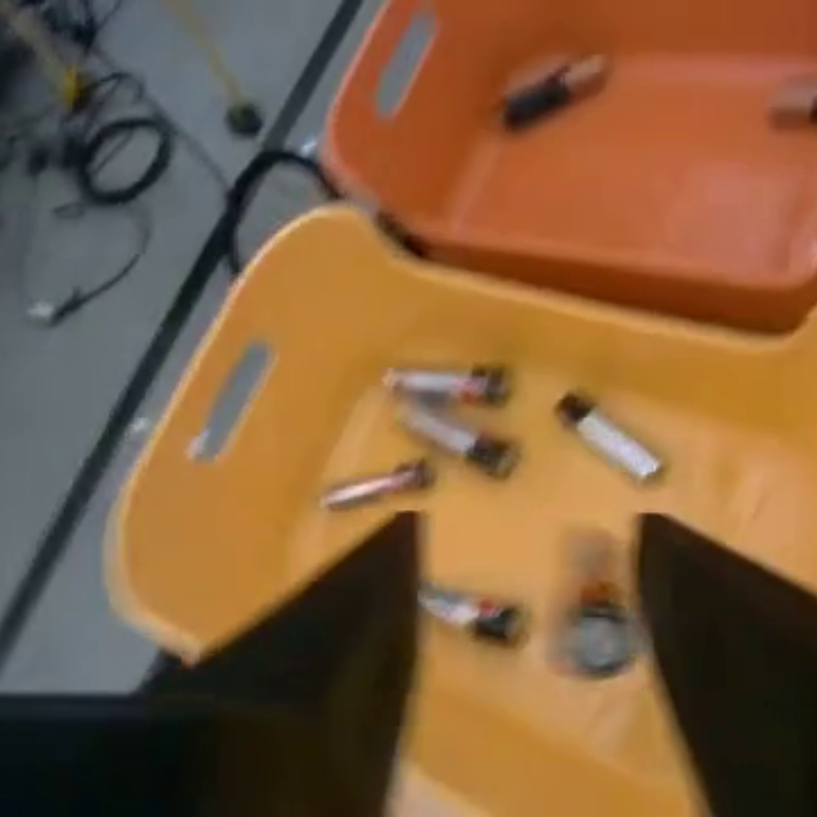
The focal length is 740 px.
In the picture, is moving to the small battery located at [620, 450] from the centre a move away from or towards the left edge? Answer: away from
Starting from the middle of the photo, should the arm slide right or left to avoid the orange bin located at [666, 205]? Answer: left
